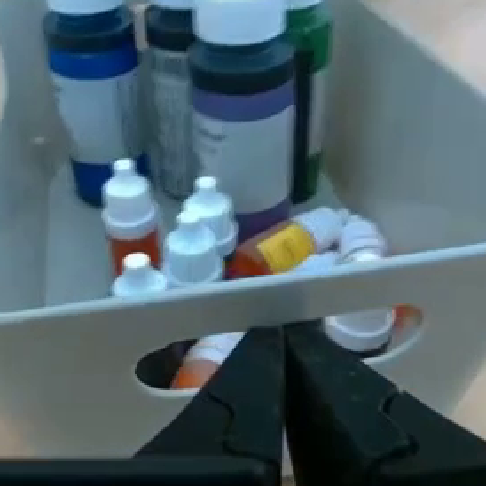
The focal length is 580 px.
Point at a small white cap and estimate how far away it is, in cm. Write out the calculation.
Position in the image: (192, 259)
Opposite edges: (164, 252), (215, 244)
Apparent span = √((215 − 164)² + (252 − 244)²) = 52 px
Actual span ≈ 1.4 cm
Distance from the camera = focal length × actual span / apparent span = 580 × 1.4 / 52 = 15.6 cm
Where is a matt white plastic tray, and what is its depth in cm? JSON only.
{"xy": [472, 194], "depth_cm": 15.4}
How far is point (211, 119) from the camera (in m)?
0.184
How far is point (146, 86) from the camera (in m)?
0.222
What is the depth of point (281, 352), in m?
0.090
